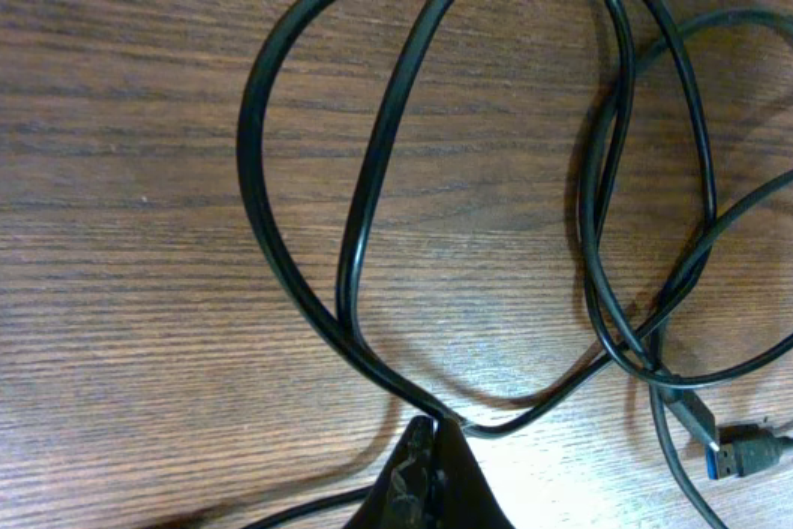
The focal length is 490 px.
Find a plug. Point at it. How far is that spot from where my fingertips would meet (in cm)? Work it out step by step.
Where the fingertips would meet: pixel (440, 442), depth ≈ 9.5 cm
Plug: pixel (748, 454), depth ≈ 19.1 cm
Ahead = object depth - fingertip depth = 19.1 - 9.5 = 9.6 cm
Right of the fingertips ≈ 12.2 cm
Down from the fingertips ≈ 4.0 cm
Straight-line distance = √(ahead² + right² + down²) = √(9.6² + 12.2² + 4.0²) = 16.0 cm
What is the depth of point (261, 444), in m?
0.12
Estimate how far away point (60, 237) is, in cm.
9.4
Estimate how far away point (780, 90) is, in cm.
16.0
